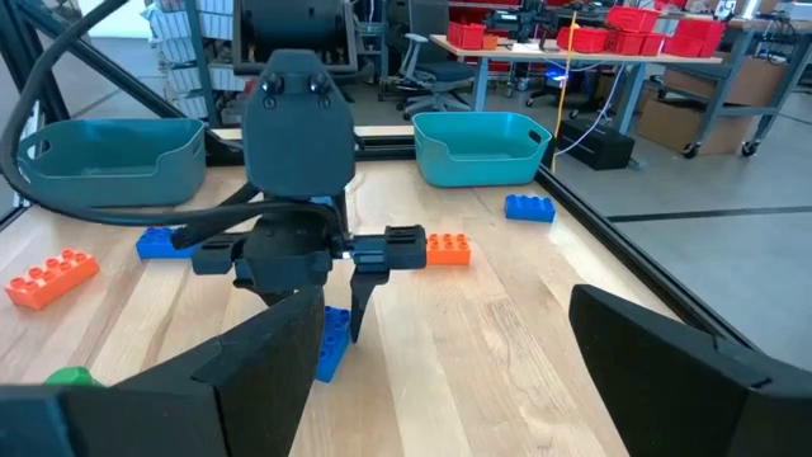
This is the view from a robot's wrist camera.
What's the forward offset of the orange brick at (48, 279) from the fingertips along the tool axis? ~0.235 m.
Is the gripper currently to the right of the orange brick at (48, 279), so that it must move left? Yes.
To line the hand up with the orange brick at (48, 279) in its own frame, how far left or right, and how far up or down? Left: 0.339 m, down: 0.116 m.
